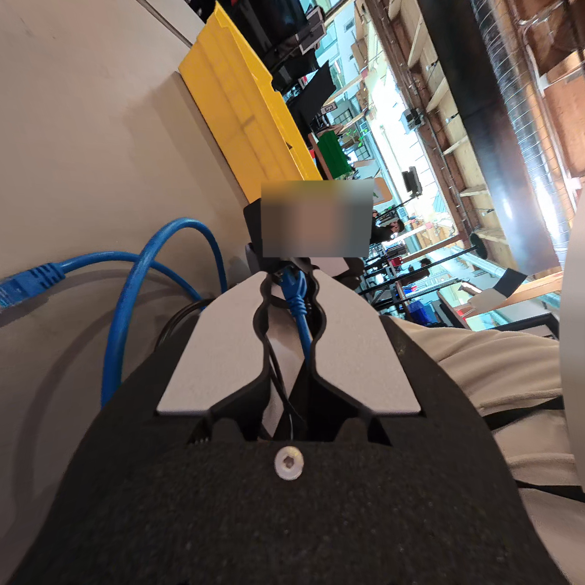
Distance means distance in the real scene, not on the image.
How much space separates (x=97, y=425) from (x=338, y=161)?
1868 mm

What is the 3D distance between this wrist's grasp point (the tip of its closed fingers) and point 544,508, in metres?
0.316

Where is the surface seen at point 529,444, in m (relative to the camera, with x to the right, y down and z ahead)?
(0.255, 0.163, 0.264)

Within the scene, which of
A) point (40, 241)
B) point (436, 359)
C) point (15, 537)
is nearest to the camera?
point (15, 537)

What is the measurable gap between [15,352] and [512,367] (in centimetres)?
48.8

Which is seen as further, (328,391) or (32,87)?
(32,87)

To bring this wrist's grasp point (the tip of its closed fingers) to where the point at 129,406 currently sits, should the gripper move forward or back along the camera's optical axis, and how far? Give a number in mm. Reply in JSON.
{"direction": "back", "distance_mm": 80}

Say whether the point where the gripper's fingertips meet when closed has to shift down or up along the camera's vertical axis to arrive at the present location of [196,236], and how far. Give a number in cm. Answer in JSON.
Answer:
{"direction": "up", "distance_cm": 5.0}

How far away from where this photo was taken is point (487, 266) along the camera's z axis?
4.797 meters

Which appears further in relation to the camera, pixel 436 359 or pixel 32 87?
pixel 436 359

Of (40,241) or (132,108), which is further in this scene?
(132,108)

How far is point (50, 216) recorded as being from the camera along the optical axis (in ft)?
0.499

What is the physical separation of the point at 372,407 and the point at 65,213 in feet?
0.696

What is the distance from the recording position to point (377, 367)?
0.240 ft

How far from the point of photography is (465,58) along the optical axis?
10.107 feet

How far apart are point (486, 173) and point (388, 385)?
473.0 cm

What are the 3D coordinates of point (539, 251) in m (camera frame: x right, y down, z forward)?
(3.380, -0.556, 3.355)

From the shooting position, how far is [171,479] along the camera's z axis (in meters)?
0.047

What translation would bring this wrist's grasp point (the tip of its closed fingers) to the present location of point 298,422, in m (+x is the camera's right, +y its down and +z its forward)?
(0.009, 0.159, 0.138)

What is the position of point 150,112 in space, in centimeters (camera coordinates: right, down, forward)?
(-16.4, -20.7, 28.3)

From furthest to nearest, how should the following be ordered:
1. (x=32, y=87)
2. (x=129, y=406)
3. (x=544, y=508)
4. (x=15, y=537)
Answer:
(x=544, y=508) → (x=32, y=87) → (x=15, y=537) → (x=129, y=406)

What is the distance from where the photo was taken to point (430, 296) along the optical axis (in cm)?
391.8

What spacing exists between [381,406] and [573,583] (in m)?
0.283

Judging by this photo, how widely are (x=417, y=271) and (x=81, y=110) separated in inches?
144.65

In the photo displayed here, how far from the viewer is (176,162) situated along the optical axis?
29.0cm

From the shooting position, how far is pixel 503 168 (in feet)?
10.739

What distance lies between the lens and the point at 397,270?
485.9 centimetres
